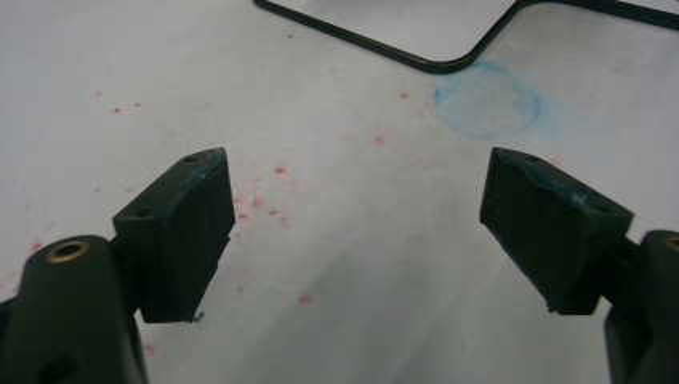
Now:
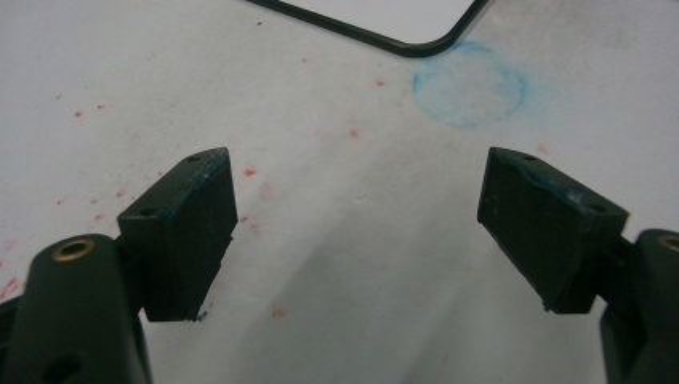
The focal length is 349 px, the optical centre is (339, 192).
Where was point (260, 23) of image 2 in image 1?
[291, 35]
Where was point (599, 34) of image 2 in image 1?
[608, 61]
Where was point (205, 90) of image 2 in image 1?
[238, 94]
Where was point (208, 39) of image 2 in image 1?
[242, 48]
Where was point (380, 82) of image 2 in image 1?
[403, 94]
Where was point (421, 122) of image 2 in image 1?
[442, 132]
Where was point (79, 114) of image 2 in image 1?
[117, 110]
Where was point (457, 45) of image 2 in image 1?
[476, 64]
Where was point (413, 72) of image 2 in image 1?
[435, 87]
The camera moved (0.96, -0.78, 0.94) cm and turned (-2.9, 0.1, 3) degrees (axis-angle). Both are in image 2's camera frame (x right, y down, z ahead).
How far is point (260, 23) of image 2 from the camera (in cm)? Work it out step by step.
Same point in image 1: (291, 35)
Lens distortion: small
Corrected for the turn = (291, 35) rotated by (2.9, -0.1, -3) degrees = (280, 16)
Shift in x = 280 - 260 = 20 px
Pixels from centre = 280 - 339 = -59 px
Depth = (focal length * move right - pixels from centre * move ahead) / shift = (349 * 0.96 - (-59) * 0.94) / 20 = (335.04 - (-55.46)) / 20 = 390.5 / 20 = 19.5 cm
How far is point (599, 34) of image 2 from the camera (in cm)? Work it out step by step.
Same point in image 1: (608, 61)
Lens distortion: small
Corrected for the turn = (608, 61) rotated by (2.9, -0.1, -3) degrees = (605, 26)
Shift in y = 26 - 34 = -8 px, too small to triangulate
Estimated depth ~ 14.6 cm
